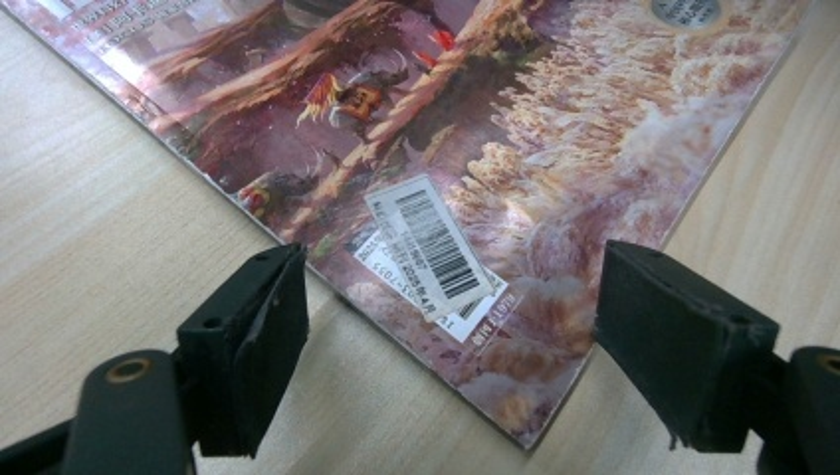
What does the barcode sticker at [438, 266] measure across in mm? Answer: My estimate is 18 mm.
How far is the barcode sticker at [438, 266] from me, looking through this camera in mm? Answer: The camera is 110 mm from the barcode sticker at [438, 266].
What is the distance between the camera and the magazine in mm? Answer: The depth is 129 mm.
